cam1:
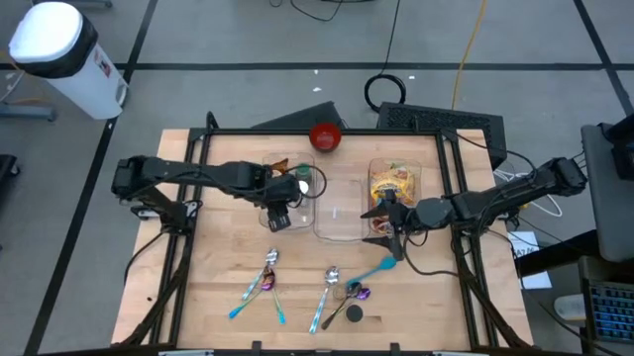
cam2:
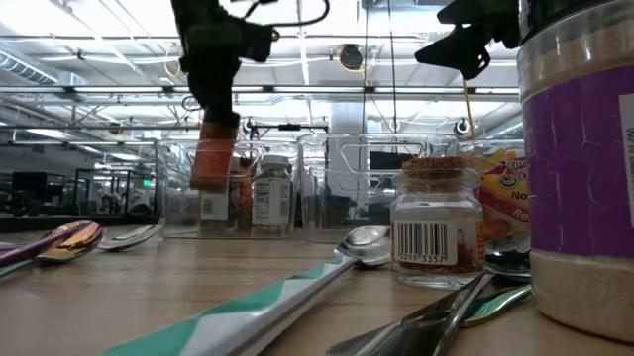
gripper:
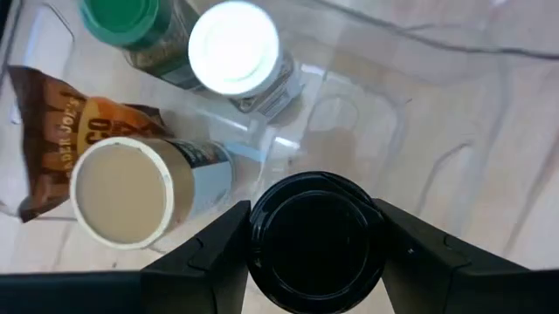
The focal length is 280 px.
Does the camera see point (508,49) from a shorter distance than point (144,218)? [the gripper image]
No
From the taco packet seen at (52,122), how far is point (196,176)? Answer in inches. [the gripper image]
3.1 in
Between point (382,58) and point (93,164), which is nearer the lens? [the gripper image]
Point (93,164)
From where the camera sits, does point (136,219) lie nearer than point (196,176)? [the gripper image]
Yes
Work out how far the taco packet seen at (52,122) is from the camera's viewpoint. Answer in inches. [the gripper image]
5.8 in
